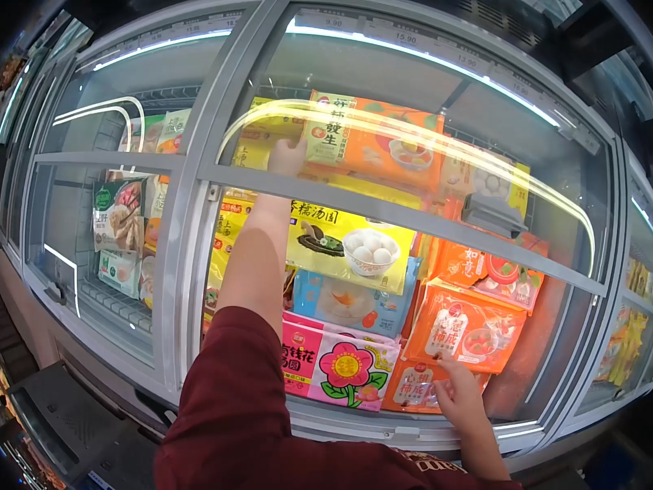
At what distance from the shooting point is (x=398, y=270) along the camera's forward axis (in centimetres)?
45.8

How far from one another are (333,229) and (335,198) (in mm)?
216

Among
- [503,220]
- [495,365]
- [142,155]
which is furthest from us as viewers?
[495,365]

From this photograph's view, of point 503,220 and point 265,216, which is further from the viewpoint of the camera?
point 265,216

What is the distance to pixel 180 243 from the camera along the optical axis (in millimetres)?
266

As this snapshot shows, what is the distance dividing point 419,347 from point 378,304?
0.124m

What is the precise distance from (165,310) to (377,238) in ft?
1.236

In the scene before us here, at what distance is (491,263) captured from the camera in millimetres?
412

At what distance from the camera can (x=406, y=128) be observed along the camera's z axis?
427 millimetres

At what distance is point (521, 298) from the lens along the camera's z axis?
15.40 inches

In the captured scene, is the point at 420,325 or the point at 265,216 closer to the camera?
the point at 265,216

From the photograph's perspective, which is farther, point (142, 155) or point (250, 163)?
point (250, 163)

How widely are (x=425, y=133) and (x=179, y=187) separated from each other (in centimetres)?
43.0

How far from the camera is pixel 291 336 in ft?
1.584

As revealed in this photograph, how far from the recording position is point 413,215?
254mm

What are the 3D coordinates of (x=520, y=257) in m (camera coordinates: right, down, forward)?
(0.237, 0.012, 0.242)

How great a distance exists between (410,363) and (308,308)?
246 millimetres

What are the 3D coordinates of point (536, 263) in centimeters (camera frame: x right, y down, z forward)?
(26.7, 2.1, 23.9)

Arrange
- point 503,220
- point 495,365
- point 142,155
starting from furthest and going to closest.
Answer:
point 495,365, point 142,155, point 503,220

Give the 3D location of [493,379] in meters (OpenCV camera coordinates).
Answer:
(0.409, 0.328, 0.452)

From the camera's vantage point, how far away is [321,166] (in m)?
0.501

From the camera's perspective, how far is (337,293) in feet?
1.670

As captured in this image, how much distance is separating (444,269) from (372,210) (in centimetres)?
25.0
